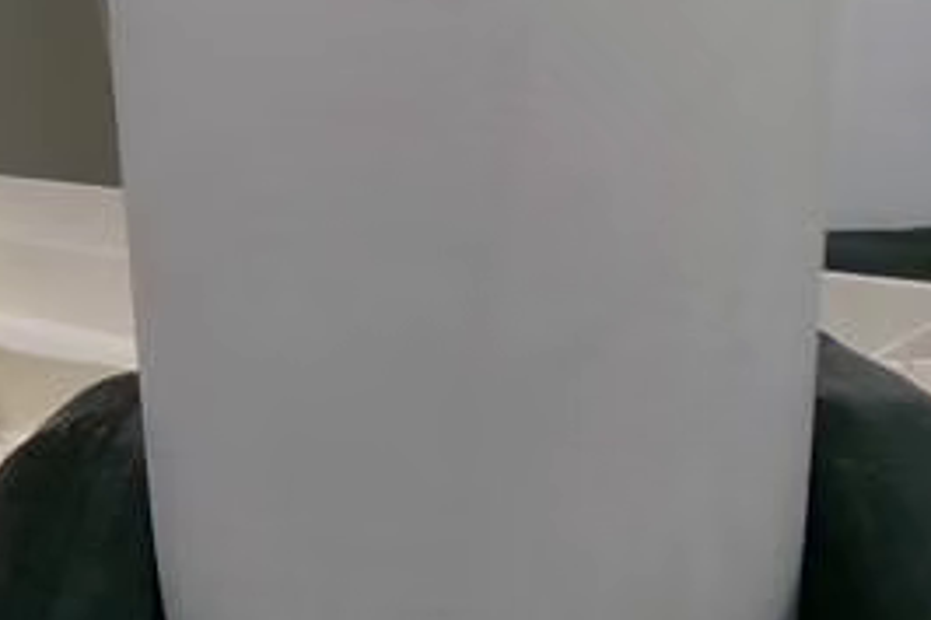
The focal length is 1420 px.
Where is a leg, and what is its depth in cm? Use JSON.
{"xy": [467, 180], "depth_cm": 5.7}
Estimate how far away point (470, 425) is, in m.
0.06
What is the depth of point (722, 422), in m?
0.06
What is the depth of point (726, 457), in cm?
6.2
